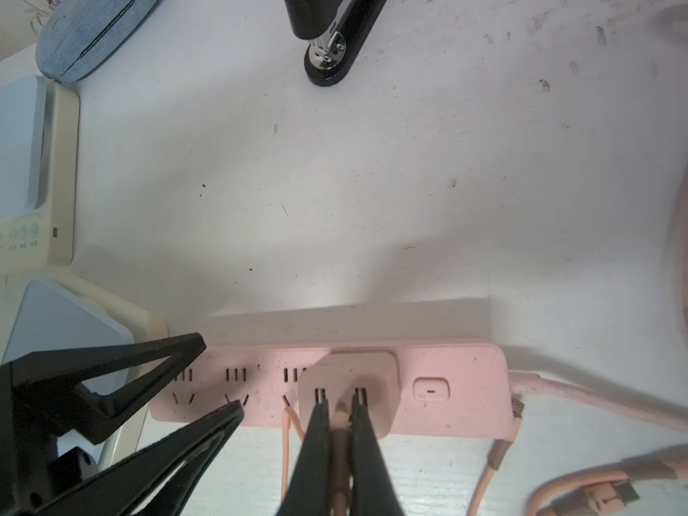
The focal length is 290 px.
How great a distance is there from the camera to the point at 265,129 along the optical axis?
232mm

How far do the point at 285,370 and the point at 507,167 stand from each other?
0.182m

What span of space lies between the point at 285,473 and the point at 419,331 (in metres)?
0.130

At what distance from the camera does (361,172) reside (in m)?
0.208

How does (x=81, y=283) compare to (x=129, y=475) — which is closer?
(x=129, y=475)

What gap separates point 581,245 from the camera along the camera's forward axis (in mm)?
169

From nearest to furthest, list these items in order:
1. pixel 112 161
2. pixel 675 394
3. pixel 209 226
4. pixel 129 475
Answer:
pixel 129 475, pixel 675 394, pixel 209 226, pixel 112 161

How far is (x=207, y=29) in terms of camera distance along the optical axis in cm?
26.0

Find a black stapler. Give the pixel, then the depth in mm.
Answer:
[326, 67], 214 mm

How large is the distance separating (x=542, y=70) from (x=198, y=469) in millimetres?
291

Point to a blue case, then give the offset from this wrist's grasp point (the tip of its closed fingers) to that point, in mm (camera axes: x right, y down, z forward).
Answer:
(93, 31), offset (-231, -246, 167)

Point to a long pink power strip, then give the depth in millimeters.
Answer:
(472,379), 151 millimeters

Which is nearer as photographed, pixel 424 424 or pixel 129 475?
pixel 129 475

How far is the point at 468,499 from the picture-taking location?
0.171 metres

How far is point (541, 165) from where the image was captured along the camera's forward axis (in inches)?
7.02

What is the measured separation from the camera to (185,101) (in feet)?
0.844

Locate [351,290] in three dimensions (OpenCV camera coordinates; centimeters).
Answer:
(0.6, 2.1, 20.0)

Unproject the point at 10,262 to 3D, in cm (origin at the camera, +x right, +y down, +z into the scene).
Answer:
(-31.9, 0.4, 27.0)

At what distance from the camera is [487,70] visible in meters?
0.192

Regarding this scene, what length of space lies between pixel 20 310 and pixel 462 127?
369 millimetres
